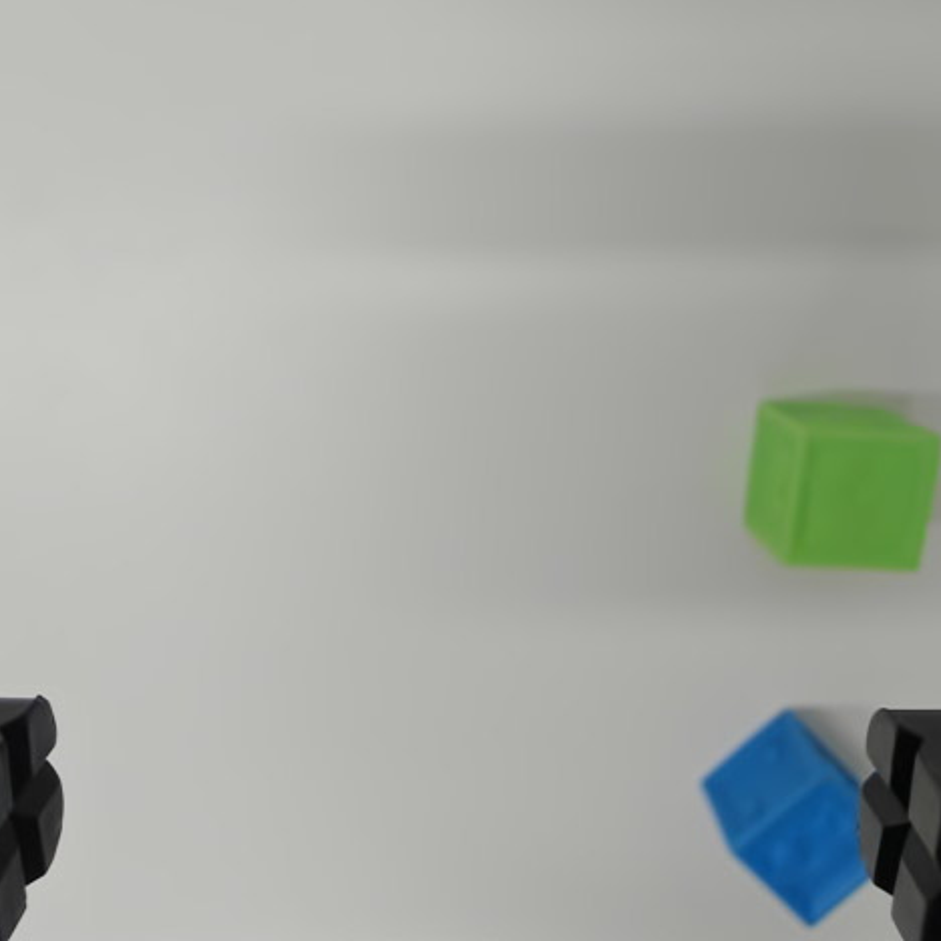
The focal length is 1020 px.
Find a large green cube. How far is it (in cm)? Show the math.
Location: (843, 473)
Endpoints: (751, 476), (931, 496)
Size in pixels = √((931 - 751)² + (496 - 476)²) = 181 px
Actual size ≈ 7.0 cm
Depth = focal length × actual size / size in pixels = 1020 × 7.0 / 181 = 39.4 cm
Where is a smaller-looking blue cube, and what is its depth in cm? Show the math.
Location: (785, 801)
Endpoints: (746, 866), (848, 771)
Size in pixels = √((848 - 746)² + (866 - 771)²) = 139 px
Actual size ≈ 5.9 cm
Depth = focal length × actual size / size in pixels = 1020 × 5.9 / 139 = 43.3 cm
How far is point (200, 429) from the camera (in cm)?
43.3
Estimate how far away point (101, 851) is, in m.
0.477
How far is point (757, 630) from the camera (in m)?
0.459
